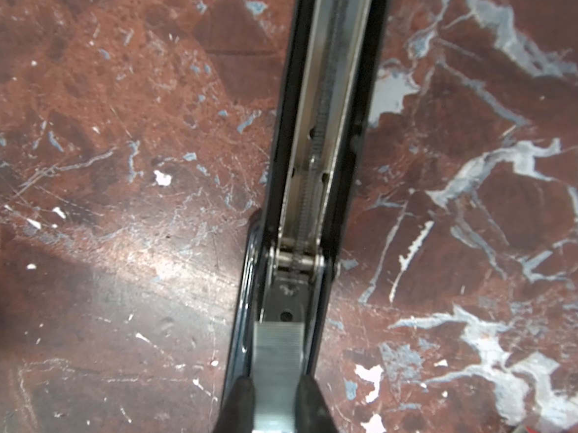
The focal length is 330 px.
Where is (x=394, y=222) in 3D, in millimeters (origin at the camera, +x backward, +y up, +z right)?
(-120, -2, 37)

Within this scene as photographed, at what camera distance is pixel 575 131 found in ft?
0.36

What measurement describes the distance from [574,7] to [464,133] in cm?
4.4

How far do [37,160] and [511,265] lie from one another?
17.3cm

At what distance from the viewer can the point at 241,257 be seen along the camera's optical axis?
0.409ft

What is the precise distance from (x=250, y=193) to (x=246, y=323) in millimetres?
47

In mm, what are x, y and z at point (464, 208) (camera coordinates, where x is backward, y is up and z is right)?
(-119, 3, 60)

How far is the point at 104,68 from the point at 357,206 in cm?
9.6

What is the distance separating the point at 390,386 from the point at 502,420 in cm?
4.7

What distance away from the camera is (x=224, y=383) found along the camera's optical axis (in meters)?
0.14

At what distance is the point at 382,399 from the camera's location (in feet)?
0.46

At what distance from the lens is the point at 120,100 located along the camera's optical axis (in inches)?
4.27

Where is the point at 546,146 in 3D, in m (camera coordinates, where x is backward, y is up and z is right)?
(-0.113, 0.022, 0.083)

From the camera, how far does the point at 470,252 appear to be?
123 millimetres

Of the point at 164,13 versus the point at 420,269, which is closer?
the point at 164,13

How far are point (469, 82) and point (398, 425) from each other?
0.419ft

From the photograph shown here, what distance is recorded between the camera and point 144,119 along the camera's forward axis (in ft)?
0.36

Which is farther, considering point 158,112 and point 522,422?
point 522,422

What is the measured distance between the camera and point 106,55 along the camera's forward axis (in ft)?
0.34

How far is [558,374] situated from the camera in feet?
0.45

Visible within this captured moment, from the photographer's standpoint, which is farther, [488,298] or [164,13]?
[488,298]
